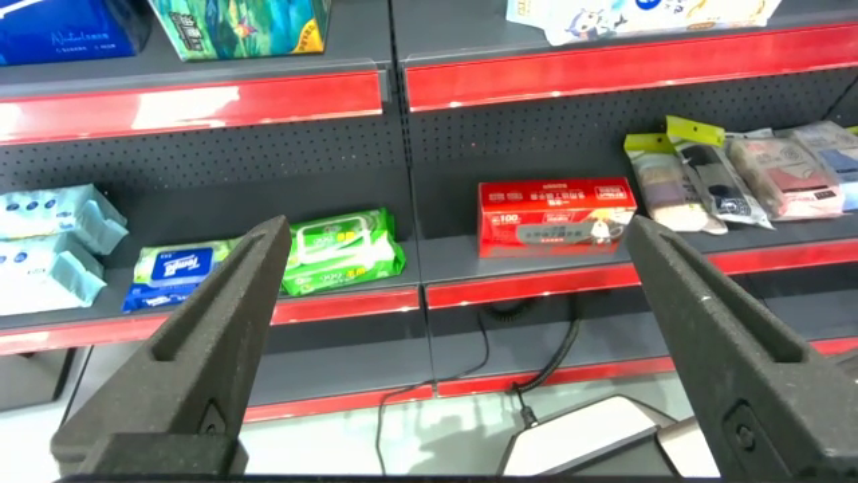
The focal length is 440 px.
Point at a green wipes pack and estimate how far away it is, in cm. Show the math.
Pixel: (346, 252)
Endpoints: (332, 218), (346, 285)
Size in pixels = √((346 - 332)² + (285 - 218)²) = 68 px
Real size ≈ 10.0 cm
Depth = focal length × real size / size in pixels = 440 × 10.0 / 68 = 64.7 cm
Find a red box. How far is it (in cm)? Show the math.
Pixel: (561, 216)
Endpoints: (481, 220), (632, 215)
Size in pixels = √((632 - 481)² + (220 - 215)²) = 151 px
Real size ≈ 21.1 cm
Depth = focal length × real size / size in pixels = 440 × 21.1 / 151 = 61.5 cm
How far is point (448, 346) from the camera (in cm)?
91.2
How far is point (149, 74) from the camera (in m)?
0.36
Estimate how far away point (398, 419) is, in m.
0.91
